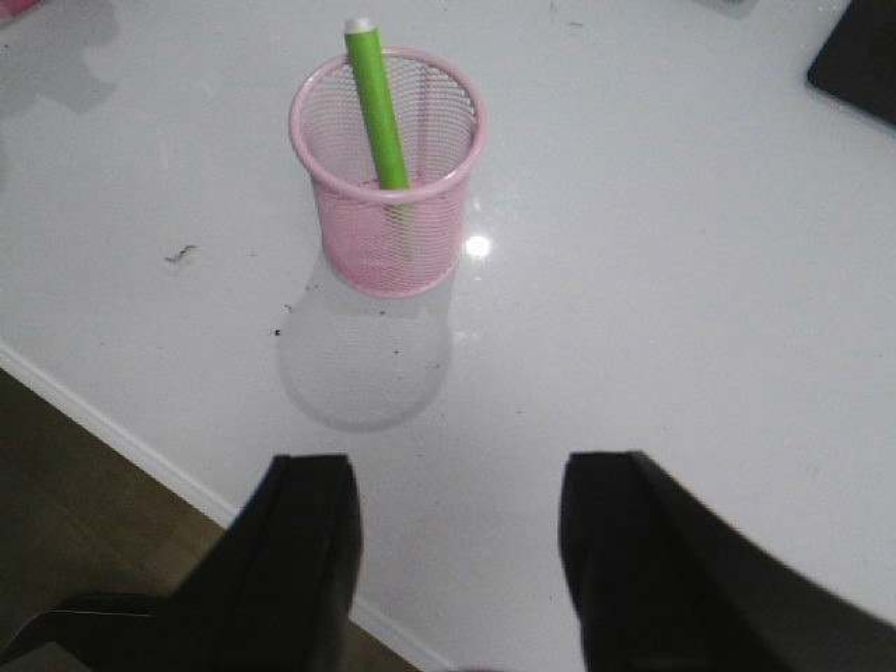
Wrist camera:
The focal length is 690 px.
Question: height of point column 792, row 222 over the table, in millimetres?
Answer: 0

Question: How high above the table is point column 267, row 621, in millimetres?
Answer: 258

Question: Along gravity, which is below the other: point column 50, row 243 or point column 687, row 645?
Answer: point column 50, row 243

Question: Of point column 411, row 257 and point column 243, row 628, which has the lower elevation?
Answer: point column 411, row 257

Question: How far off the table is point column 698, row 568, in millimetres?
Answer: 259

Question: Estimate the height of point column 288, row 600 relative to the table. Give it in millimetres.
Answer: 256

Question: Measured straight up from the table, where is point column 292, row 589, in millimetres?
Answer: 255

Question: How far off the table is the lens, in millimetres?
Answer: 343

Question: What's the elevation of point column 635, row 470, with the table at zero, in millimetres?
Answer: 239

